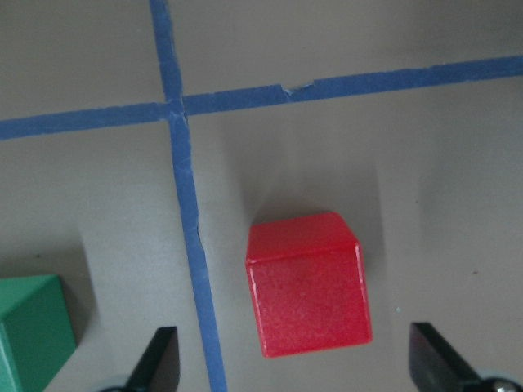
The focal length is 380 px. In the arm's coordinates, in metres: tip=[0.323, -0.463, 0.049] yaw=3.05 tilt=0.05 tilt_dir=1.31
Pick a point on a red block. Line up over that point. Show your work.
Red block: at (304, 265)
Going straight down, the gripper lands at: (290, 326)
Gap right in the image: about 0.006 m
Gap up in the image: about 0.028 m
Image right, in the arm's axes = (cos(yaw), sin(yaw)) = (cos(3.05), sin(3.05)) = (-0.996, 0.091)
Image up, in the arm's axes = (-sin(yaw), cos(yaw)) = (-0.091, -0.996)
Move = gap right * image right + gap up * image up = 0.006 * (-0.996, 0.091) + 0.028 * (-0.091, -0.996) = (-0.009, -0.027) m
Target = tip + move = (0.323, -0.463) + (-0.009, -0.027) = (0.314, -0.490) m
Distance to move = sqrt((-0.009)^2 + (-0.027)^2) = 0.028 m
Lined up before moving (within 0.02 m)? 0.028 >= 0.02, so no
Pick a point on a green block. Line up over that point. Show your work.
Green block: at (37, 338)
Going straight down, the gripper lands at: (290, 326)
Gap right in the image: about -0.125 m
Gap up in the image: about -0.015 m
Image right, in the arm's axes = (cos(yaw), sin(yaw)) = (cos(3.05), sin(3.05)) = (-0.996, 0.091)
Image up, in the arm's axes = (-sin(yaw), cos(yaw)) = (-0.091, -0.996)
Move = gap right * image right + gap up * image up = -0.125 * (-0.996, 0.091) + (-0.015) * (-0.091, -0.996) = (0.126, 0.004) m
Target = tip + move = (0.323, -0.463) + (0.126, 0.004) = (0.449, -0.459) m
Distance to move = sqrt(0.126^2 + 0.004^2) = 0.126 m
Lined up before moving (within 0.02 m)? 0.126 >= 0.02, so no
